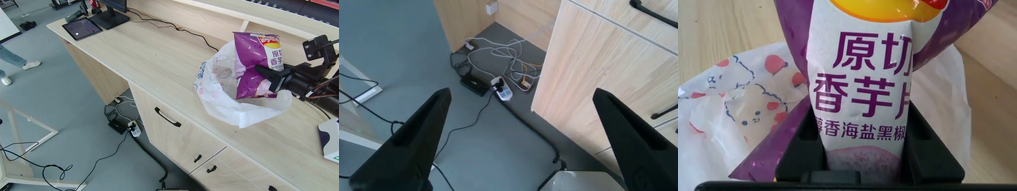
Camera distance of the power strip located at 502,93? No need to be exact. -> That's 116 cm.
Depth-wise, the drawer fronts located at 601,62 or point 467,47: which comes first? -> The drawer fronts located at 601,62, by the look of it.
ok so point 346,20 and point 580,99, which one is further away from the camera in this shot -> Point 346,20 is more distant.
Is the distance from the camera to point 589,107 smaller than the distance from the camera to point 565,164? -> Yes
